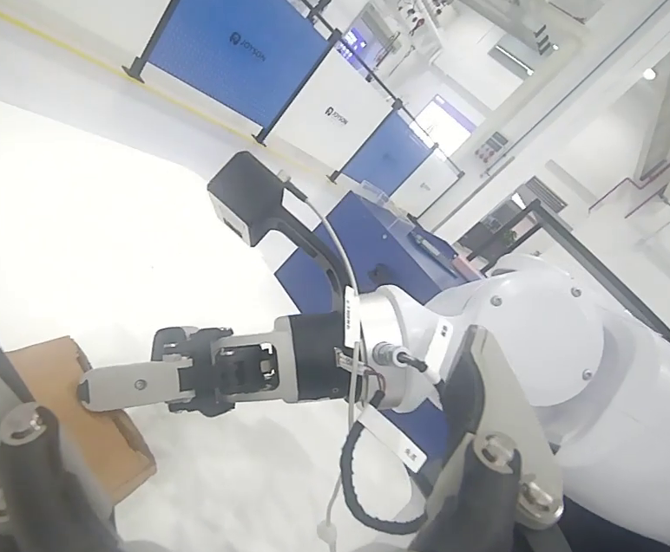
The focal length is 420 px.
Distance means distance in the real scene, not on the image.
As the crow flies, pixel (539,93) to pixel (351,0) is 273.8 centimeters.
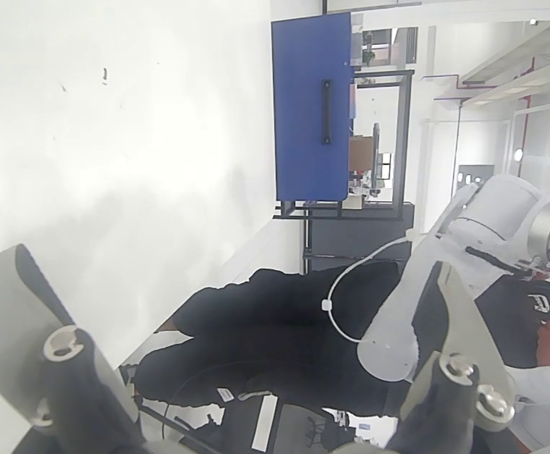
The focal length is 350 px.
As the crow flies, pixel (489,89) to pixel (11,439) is 909.5 centimeters.
